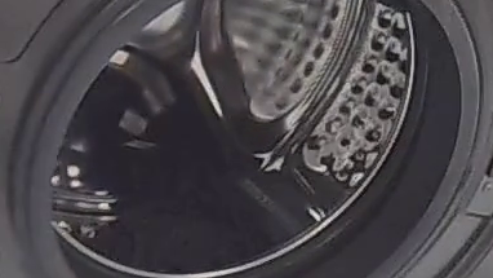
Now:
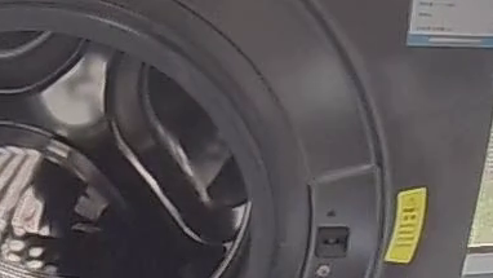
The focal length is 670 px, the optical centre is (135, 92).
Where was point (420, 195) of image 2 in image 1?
out of view
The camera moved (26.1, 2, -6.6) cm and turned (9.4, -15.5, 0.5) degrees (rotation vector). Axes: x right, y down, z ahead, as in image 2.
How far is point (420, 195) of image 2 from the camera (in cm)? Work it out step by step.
Same point in image 1: out of view, so can't triangulate
Depth ≈ 41.3 cm
